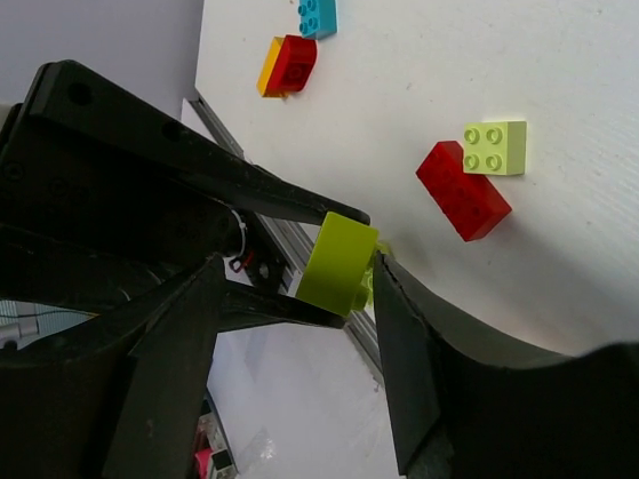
1. Suppose a robot drags the yellow lego located at (494,150) a little to the right. Relative to the image, is that away from the centre or toward the centre?
[A] away from the centre [B] toward the centre
A
2. If you guide a person sharing the camera's view toward the red lego located at (469,199) by clock directions, with 12 straight ahead, is it closer to 9 o'clock or 3 o'clock?
[A] 9 o'clock [B] 3 o'clock
B
3. Counting everything to the gripper's right as seen by the camera, is the red lego located at (469,199) one of the things counted?
[A] no [B] yes
B
